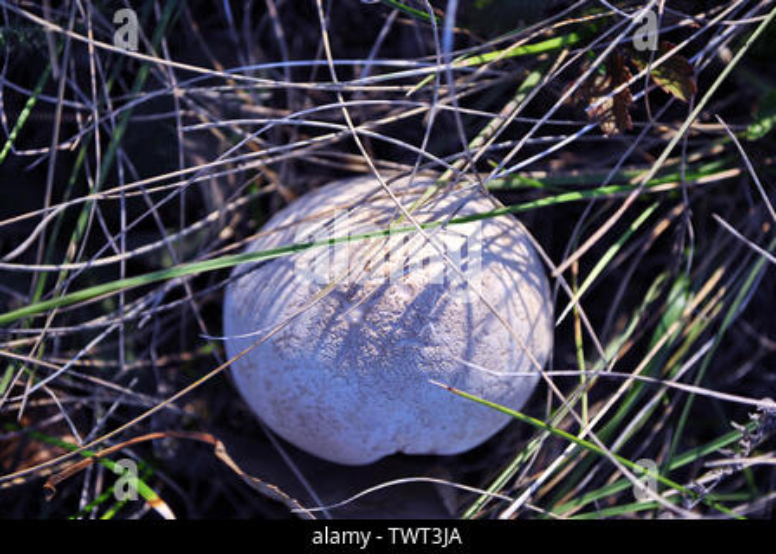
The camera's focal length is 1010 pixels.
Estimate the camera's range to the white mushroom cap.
26.9 cm
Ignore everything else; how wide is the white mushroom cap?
8.9 cm
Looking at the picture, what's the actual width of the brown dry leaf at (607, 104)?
1.5 cm
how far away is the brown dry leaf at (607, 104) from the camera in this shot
28.9 cm
